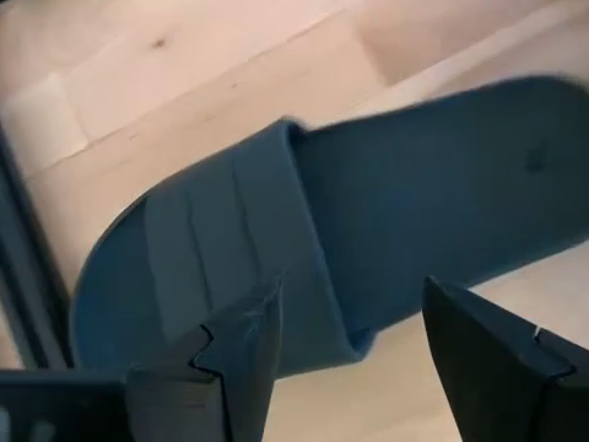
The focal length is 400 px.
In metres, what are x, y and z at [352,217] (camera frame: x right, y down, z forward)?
(0.024, -0.001, 0.160)

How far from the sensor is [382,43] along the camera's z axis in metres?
0.195

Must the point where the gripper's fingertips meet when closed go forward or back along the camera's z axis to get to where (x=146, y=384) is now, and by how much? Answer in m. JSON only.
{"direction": "back", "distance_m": 0.065}

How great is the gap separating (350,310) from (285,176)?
61mm

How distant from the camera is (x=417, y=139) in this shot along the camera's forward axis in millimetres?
161

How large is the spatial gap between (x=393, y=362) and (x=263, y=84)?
0.149m

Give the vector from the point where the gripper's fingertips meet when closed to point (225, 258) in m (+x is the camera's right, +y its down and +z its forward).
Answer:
(-0.038, -0.007, 0.030)

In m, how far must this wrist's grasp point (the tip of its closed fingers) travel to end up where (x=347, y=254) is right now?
0.051

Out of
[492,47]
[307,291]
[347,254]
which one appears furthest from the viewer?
[492,47]

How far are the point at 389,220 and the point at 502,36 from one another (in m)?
0.113

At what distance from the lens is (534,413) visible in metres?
0.061

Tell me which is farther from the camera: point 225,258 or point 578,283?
point 578,283

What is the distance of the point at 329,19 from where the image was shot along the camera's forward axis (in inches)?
7.83

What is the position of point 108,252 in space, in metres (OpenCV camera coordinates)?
(-0.074, 0.013, 0.161)

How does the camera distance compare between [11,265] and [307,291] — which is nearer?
[307,291]

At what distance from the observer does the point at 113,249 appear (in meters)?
0.160

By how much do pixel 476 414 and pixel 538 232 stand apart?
100 mm

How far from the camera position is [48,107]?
0.211 meters

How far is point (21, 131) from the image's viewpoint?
21.2 centimetres

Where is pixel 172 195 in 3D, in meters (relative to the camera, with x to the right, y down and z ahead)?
(-0.044, -0.009, 0.147)

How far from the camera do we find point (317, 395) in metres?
0.187

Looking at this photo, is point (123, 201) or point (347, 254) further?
point (123, 201)

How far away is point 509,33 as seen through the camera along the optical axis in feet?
0.620

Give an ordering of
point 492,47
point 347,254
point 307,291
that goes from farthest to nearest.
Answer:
point 492,47
point 347,254
point 307,291

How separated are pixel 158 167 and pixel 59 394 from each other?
17.8cm

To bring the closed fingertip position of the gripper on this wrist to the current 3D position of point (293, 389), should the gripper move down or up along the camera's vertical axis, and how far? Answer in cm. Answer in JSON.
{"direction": "down", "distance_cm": 6.0}

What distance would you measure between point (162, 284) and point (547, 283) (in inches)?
6.63
